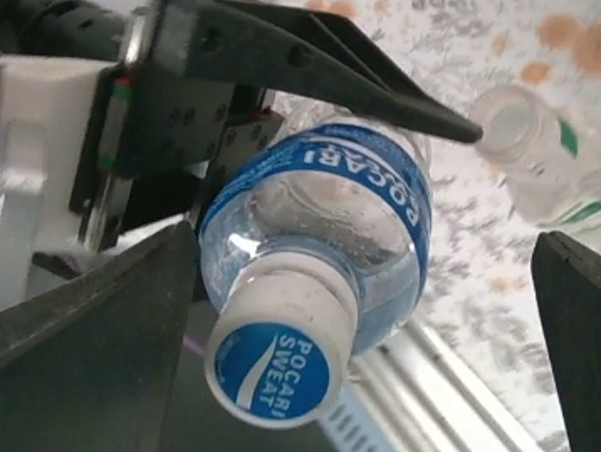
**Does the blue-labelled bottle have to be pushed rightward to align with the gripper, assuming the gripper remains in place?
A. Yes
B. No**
A.

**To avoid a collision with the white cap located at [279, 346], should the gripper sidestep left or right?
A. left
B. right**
B.

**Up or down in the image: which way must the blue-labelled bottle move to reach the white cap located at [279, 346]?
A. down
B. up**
A.

